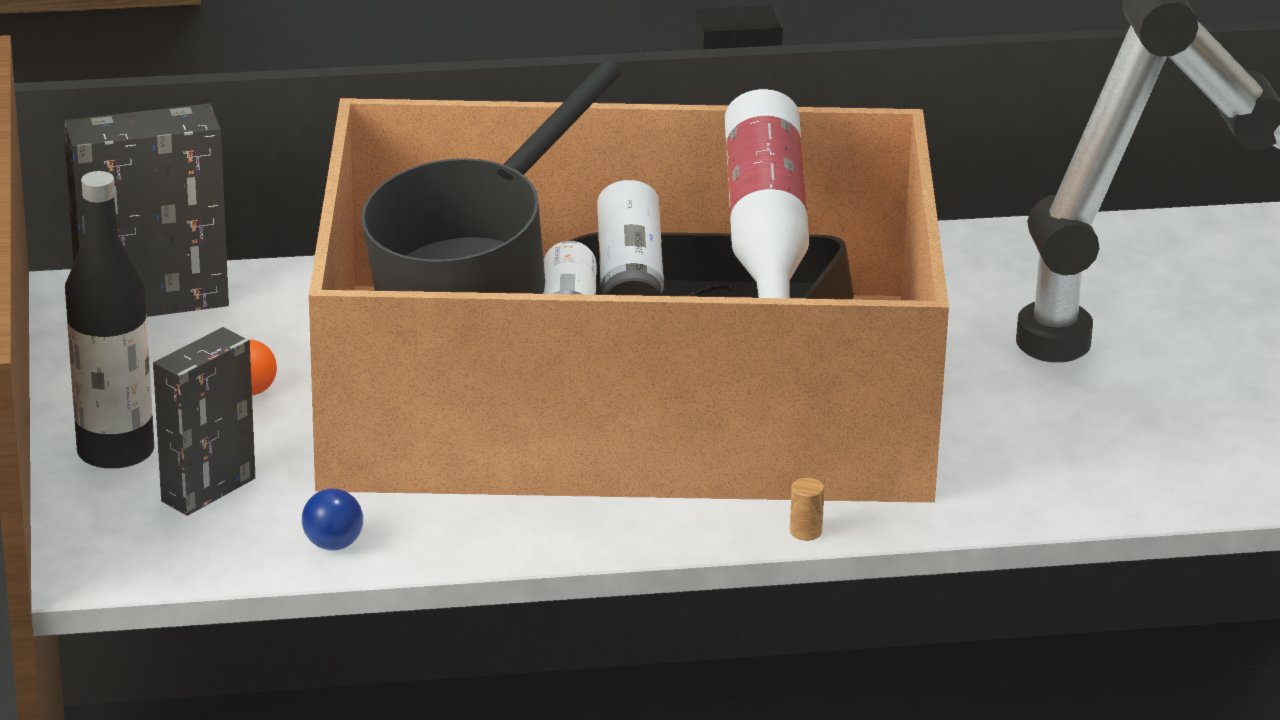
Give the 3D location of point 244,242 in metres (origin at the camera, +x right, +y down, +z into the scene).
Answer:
(-0.440, -0.131, 4.072)

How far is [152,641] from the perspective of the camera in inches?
170.67

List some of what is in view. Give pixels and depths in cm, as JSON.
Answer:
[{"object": "bottle", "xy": [108, 339], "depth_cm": 349.0}, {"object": "box", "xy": [204, 420], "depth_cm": 346.6}]

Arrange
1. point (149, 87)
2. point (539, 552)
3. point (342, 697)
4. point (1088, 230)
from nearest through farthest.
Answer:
point (539, 552)
point (1088, 230)
point (149, 87)
point (342, 697)

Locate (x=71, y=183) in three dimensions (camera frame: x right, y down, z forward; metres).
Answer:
(-0.581, -0.180, 3.738)

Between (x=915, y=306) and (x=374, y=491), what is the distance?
556mm

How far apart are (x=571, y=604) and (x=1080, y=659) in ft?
2.076

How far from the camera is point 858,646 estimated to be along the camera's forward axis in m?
4.492

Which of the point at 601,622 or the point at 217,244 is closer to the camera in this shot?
the point at 217,244

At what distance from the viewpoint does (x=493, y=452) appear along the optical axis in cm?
351.5

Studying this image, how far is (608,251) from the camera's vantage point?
3.622 m

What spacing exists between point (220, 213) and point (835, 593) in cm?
104.3

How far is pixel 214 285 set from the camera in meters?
3.816

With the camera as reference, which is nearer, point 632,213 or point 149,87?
point 632,213

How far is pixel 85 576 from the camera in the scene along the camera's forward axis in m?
3.411

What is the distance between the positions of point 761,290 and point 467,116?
1.363ft

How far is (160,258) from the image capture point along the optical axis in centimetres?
378.1

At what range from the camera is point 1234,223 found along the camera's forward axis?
13.213 feet
